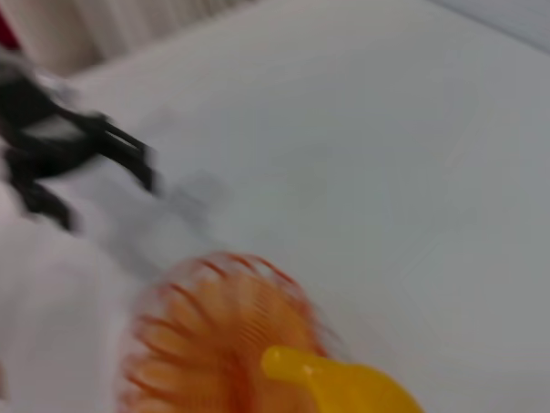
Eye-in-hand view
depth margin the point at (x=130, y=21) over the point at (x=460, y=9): 124 centimetres
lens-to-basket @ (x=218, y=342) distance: 38 centimetres
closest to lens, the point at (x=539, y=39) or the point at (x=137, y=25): the point at (x=539, y=39)
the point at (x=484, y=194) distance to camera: 43 centimetres
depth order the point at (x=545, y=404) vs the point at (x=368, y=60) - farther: the point at (x=368, y=60)
